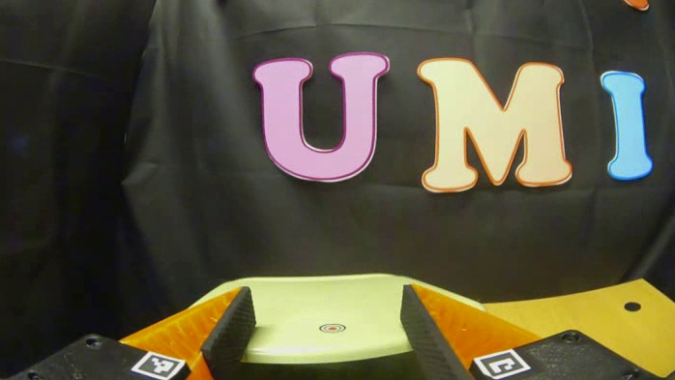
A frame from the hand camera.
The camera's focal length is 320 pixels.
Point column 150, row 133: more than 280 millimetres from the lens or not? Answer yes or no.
Yes.
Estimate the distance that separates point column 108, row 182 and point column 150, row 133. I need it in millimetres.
Approximately 188 millimetres.
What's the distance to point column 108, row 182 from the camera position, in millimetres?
Approximately 600 millimetres.
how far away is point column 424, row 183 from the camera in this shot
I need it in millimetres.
Approximately 607 millimetres.
